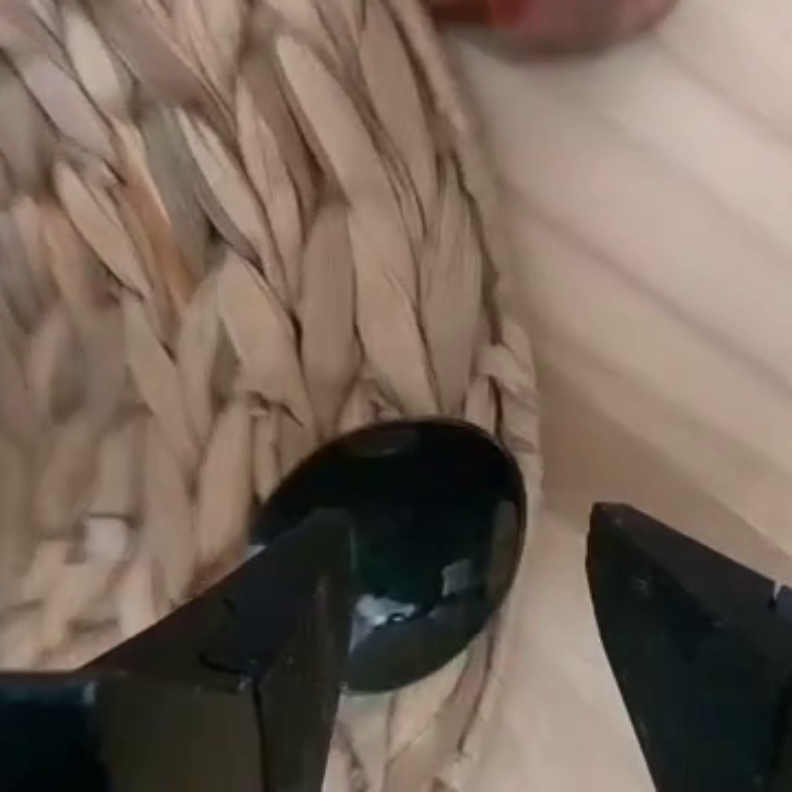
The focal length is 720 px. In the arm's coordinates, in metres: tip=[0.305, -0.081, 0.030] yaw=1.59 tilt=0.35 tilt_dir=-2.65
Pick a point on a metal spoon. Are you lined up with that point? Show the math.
Metal spoon: pixel (401, 551)
Spot straight below the gripper: (488, 497)
Error right in the image ≈ -0.015 m
Error up in the image ≈ -0.010 m
Image right, in the arm's axes = (cos(yaw), sin(yaw)) = (cos(1.59), sin(1.59)) = (-0.019, 1.000)
Image up, in the arm's axes = (-sin(yaw), cos(yaw)) = (-1.000, -0.019)
Move = error right × image right + error up × image up = -0.015 × (-0.019, 1.000) + (-0.010) × (-1.000, -0.019) = (0.010, -0.015) m
Goal = tip + move = (0.305, -0.081) + (0.010, -0.015) = (0.315, -0.096) m
Distance to move = √(0.010² + (-0.015)²) = 0.018 m
Lined up (within 0.02 m)? 0.018 < 0.02, so yes
